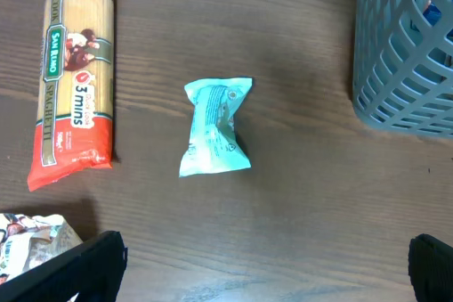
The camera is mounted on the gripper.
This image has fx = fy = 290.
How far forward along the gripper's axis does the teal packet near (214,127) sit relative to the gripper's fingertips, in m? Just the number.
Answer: 0.220
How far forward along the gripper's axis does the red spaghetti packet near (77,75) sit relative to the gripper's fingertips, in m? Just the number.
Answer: 0.278
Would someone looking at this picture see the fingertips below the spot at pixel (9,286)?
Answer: no
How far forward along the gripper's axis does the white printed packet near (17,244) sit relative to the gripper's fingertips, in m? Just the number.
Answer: 0.150
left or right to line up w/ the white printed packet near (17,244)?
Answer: left
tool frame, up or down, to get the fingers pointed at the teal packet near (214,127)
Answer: down
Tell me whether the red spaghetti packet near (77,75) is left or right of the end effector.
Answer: left
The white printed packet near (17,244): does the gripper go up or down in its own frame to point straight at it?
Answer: down
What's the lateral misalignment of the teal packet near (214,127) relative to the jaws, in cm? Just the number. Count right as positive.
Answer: -5.7
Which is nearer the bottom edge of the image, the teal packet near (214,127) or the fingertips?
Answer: the fingertips
